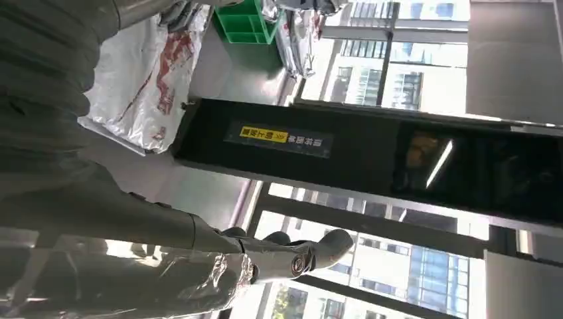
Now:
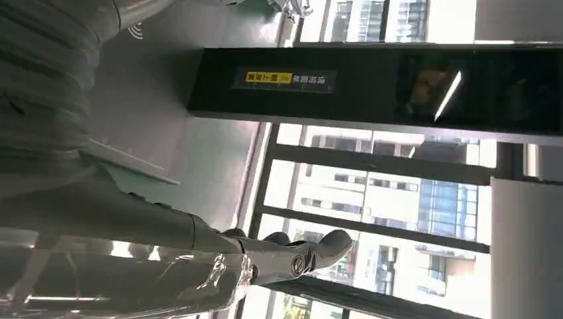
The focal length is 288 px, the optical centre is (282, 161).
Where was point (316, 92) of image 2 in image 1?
[311, 155]
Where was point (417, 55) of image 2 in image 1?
[414, 126]
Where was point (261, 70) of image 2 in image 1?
[257, 126]
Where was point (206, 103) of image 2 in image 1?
[196, 153]
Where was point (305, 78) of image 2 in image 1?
[301, 139]
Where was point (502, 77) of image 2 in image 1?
[502, 159]
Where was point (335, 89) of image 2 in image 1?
[331, 153]
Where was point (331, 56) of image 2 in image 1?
[331, 120]
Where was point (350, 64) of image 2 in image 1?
[348, 130]
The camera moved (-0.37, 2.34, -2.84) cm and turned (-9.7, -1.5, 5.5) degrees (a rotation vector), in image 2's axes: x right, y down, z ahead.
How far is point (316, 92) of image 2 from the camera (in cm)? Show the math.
Match in image 1: (311, 155)
Lens distortion: small
Without the rotation = (311, 155) rotated by (9.7, 1.5, -5.5) degrees = (316, 102)
Parallax in y = 102 − 92 = 10 px
Pixels from centre = 102 − 161 = -59 px
Depth = (focal length × move down − pixels from centre × move ahead) / parallax = (288 × 2.34 − (-59) × (-2.84)) / 10 = (673.92 − 167.56) / 10 = 506.36 / 10 = 50.6 cm
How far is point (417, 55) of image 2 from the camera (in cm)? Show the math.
Match in image 1: (414, 126)
Lens distortion: small
Without the rotation = (414, 126) rotated by (9.7, 1.5, -5.5) degrees = (422, 60)
Parallax in x = 422 − 417 = 5 px, too small to triangulate
Estimated depth ≈ 47.5 cm
